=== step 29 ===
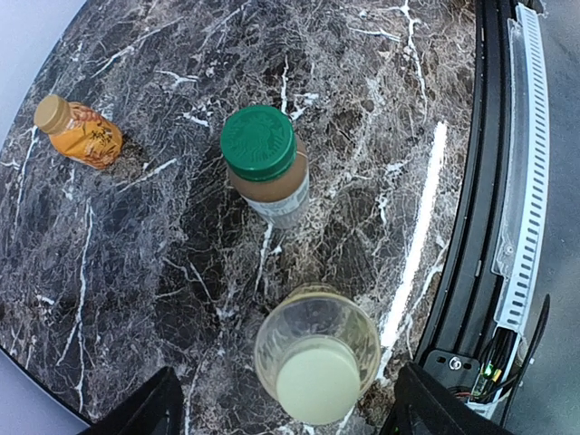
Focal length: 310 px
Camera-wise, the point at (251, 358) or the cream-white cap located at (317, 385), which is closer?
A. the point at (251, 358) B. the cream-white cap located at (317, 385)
B

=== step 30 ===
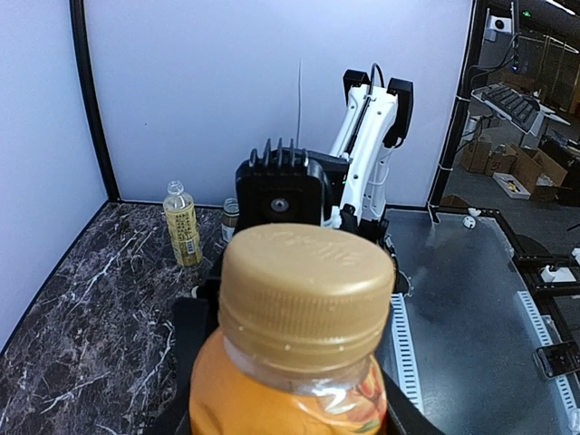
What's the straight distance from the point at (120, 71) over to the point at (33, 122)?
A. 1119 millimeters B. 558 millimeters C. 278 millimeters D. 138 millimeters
C

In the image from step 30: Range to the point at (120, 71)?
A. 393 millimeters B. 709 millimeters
B

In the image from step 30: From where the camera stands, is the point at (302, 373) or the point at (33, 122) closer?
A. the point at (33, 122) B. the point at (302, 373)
B

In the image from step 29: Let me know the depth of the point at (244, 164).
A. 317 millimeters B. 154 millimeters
B

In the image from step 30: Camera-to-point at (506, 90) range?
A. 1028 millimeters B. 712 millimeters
B

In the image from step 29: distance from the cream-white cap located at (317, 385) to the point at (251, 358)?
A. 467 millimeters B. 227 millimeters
B

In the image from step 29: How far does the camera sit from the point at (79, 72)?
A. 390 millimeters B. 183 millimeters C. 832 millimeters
A

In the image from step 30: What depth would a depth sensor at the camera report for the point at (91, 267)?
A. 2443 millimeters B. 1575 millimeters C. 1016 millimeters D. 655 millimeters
D

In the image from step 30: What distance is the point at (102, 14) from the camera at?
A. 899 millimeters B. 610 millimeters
B

